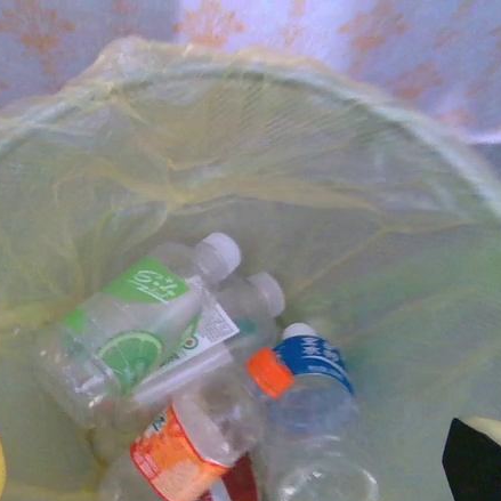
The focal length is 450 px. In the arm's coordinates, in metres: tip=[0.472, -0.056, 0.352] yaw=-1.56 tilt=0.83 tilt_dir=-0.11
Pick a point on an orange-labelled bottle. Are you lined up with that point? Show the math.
Orange-labelled bottle: at (182, 457)
Going straight down, the gripper lands at: (183, 446)
Gap right in the picture ≈ 0.000 m
Gap up in the picture ≈ -0.006 m
Picture right, in the arm's axes = (cos(yaw), sin(yaw)) = (cos(-1.56), sin(-1.56)) = (0.011, -1.000)
Picture up, in the arm's axes = (-sin(yaw), cos(yaw)) = (1.000, 0.011)
Move = gap right × picture right + gap up × picture up = 0.000 × (0.011, -1.000) + (-0.006) × (1.000, 0.011) = (-0.006, 0.000) m
New position = tip + move = (0.472, -0.056) + (-0.006, 0.000) = (0.466, -0.056) m
Length of the move = √((-0.006)² + 0.000²) = 0.006 m
Lined up (within 0.02 m)? 0.006 < 0.02, so yes
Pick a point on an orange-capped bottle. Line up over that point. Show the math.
Orange-capped bottle: at (231, 409)
Going straight down, the gripper lands at: (183, 446)
Gap right in the picture ≈ 0.030 m
Gap up in the picture ≈ 0.023 m
Picture right, in the arm's axes = (cos(yaw), sin(yaw)) = (cos(-1.56), sin(-1.56)) = (0.011, -1.000)
Picture up, in the arm's axes = (-sin(yaw), cos(yaw)) = (1.000, 0.011)
Move = gap right × picture right + gap up × picture up = 0.030 × (0.011, -1.000) + 0.023 × (1.000, 0.011) = (0.023, -0.030) m
New position = tip + move = (0.472, -0.056) + (0.023, -0.030) = (0.495, -0.086) m
Length of the move = √(0.023² + (-0.030)²) = 0.038 m
Lined up before the move (within 0.02 m)? 0.038 ≥ 0.02, so no
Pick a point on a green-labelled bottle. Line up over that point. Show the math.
Green-labelled bottle: at (136, 325)
Going straight down, the gripper lands at: (183, 446)
Gap right in the picture ≈ -0.030 m
Gap up in the picture ≈ 0.066 m
Picture right, in the arm's axes = (cos(yaw), sin(yaw)) = (cos(-1.56), sin(-1.56)) = (0.011, -1.000)
Picture up, in the arm's axes = (-sin(yaw), cos(yaw)) = (1.000, 0.011)
Move = gap right × picture right + gap up × picture up = -0.030 × (0.011, -1.000) + 0.066 × (1.000, 0.011) = (0.066, 0.031) m
New position = tip + move = (0.472, -0.056) + (0.066, 0.031) = (0.538, -0.025) m
Length of the move = √(0.066² + 0.031²) = 0.073 m
Lined up before the move (within 0.02 m)? 0.073 ≥ 0.02, so no
